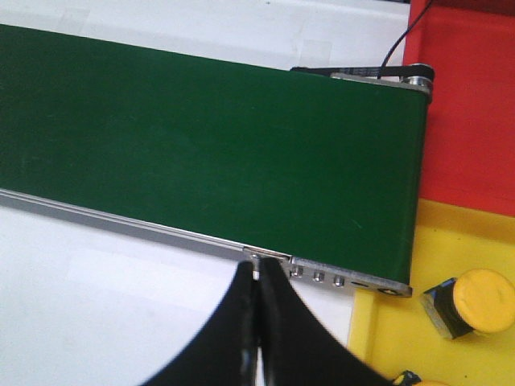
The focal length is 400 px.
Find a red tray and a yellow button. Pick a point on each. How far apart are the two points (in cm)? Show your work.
Red tray: at (467, 44), depth ≈ 40.6 cm
Yellow button: at (484, 293), depth ≈ 24.3 cm
Gap in the image plane ≈ 22.2 cm
Depth gap = 40.6 − 24.3 = 16.3 cm
Straight-line distance = √(gap in the image plane² + depth gap²) = √(22.2² + 16.3²) = 27.5 cm
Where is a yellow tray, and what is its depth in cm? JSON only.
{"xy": [394, 337], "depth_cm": 30.7}
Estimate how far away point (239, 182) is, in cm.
29.1
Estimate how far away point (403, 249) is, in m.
0.264
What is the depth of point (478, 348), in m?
0.301
